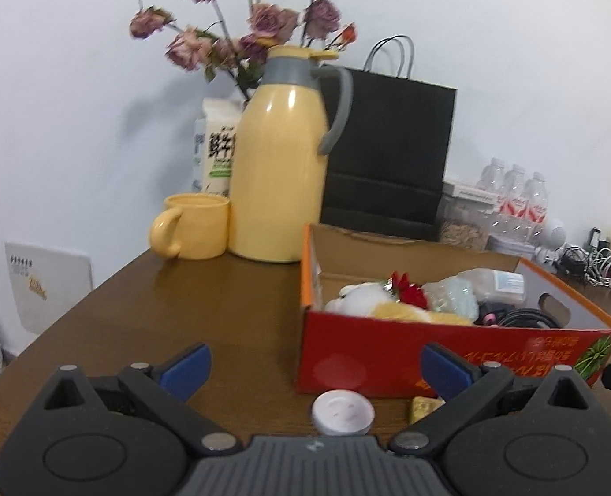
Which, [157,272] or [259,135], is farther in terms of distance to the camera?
[259,135]

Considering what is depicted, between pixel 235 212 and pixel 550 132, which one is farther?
pixel 550 132

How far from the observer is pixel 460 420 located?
63mm

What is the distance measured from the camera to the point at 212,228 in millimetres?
442

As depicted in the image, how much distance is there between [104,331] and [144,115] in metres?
0.594

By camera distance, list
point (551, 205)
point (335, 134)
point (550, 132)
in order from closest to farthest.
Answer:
point (335, 134) < point (550, 132) < point (551, 205)

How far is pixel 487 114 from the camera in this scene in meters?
0.625

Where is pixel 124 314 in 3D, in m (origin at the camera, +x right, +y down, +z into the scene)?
(-0.181, 0.063, 0.287)

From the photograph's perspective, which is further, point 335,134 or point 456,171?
point 456,171

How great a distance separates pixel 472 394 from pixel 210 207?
16.07 inches

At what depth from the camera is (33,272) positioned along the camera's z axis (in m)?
0.783

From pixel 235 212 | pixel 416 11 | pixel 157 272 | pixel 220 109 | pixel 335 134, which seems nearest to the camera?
pixel 157 272

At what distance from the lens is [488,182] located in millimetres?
654

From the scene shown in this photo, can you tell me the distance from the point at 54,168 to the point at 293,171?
73.8 cm

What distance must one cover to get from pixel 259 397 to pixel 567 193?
2.907 feet

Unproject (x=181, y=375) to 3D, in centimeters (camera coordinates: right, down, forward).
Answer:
(-4.5, 4.6, 10.8)

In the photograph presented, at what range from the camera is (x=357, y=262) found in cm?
42.8

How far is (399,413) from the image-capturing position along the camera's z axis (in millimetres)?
208

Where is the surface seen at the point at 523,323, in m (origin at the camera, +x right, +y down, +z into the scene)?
(0.236, 0.080, 0.294)

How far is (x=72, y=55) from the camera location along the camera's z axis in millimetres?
606

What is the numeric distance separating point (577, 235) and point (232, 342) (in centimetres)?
93.0

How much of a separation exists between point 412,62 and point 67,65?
87.8cm

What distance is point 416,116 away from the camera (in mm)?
539
